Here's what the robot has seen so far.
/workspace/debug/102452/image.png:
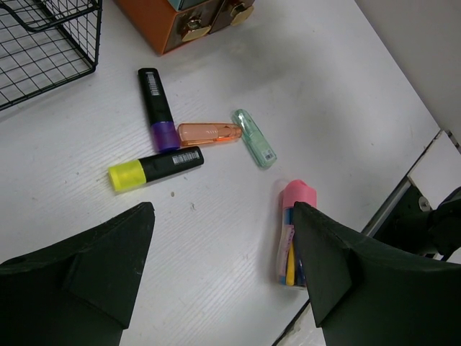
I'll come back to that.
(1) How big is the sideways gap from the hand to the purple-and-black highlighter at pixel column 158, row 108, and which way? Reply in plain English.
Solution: Close to 7.7 cm left.
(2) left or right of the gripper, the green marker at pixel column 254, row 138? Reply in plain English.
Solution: Easy: right.
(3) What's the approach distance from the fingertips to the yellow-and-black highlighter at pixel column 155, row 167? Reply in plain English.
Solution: It's 11.6 cm.
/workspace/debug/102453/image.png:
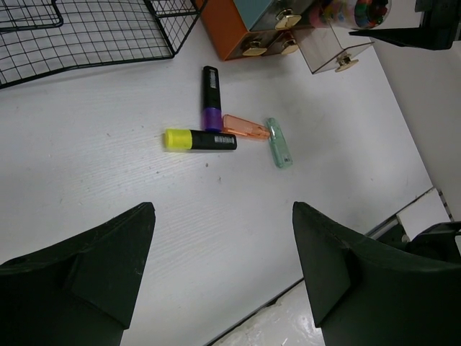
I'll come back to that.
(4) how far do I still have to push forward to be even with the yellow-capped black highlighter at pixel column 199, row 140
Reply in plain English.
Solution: 19.6 cm in the pointing direction.
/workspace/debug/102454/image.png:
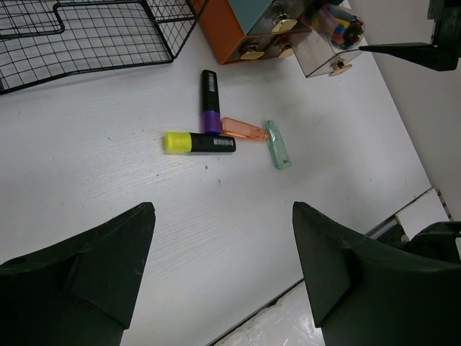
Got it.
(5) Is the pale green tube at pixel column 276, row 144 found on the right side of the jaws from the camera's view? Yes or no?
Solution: Yes
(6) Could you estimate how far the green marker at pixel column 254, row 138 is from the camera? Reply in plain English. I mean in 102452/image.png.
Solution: It's roughly 37.1 cm from the lens.
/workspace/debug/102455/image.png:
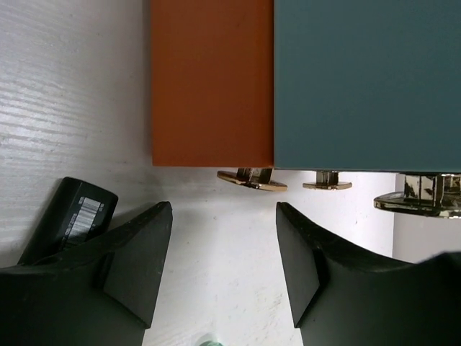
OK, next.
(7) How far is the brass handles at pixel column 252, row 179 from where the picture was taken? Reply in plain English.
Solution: About 13.5 cm.
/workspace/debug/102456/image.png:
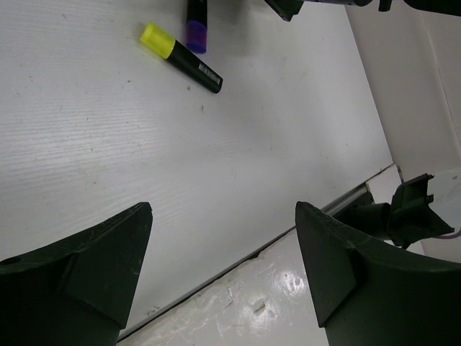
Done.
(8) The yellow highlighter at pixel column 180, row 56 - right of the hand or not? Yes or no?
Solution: No
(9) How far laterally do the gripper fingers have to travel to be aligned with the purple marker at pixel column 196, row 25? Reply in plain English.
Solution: 3.6 cm left, roughly.
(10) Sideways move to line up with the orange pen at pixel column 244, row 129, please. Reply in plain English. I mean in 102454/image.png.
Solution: Approximately 2.5 cm right.
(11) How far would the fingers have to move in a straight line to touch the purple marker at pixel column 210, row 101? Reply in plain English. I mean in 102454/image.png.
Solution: roughly 29.2 cm
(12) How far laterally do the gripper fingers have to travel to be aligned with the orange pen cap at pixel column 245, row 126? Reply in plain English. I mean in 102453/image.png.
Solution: 2.6 cm right or so.
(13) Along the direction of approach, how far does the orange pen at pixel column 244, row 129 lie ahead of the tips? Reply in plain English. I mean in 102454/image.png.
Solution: Around 24.8 cm to go.
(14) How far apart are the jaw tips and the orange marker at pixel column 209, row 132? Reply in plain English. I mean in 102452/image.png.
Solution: It's 20.7 cm.
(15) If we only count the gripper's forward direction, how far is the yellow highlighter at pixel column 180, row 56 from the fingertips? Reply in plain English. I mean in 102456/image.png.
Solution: I'd say 21.3 cm.
